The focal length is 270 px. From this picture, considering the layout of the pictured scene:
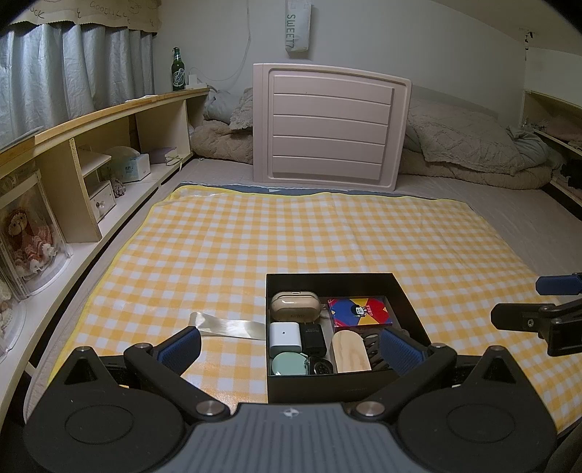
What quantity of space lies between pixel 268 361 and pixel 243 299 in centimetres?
15.0

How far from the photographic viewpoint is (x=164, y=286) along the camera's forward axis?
1.437ft

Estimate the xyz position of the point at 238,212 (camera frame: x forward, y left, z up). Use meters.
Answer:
(0.681, 0.132, 0.135)

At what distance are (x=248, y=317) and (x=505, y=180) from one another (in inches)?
57.24

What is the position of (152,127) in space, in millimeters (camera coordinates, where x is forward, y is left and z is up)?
(979, 607, 608)

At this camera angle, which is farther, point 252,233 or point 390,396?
point 252,233

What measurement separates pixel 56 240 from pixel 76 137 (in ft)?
1.261

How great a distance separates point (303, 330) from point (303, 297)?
4.9 cm

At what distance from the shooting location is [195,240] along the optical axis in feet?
1.842

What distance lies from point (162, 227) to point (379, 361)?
21.03 inches

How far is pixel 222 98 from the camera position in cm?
98.5

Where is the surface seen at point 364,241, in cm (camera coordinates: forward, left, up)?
(60.1, -16.9, 5.4)

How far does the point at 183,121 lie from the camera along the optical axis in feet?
3.202

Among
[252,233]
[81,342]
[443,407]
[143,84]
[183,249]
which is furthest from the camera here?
[143,84]

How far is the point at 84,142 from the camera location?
0.637 m

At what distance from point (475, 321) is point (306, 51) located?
137.7 centimetres

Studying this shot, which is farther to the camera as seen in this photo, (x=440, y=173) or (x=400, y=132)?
(x=440, y=173)

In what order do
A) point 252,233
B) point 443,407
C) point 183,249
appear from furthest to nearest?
point 252,233
point 183,249
point 443,407

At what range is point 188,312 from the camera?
401 millimetres

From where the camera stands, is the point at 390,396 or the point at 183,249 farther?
the point at 183,249

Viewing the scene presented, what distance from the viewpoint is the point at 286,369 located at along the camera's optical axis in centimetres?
31.6

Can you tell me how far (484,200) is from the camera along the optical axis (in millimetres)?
899

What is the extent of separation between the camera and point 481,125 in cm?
102.4
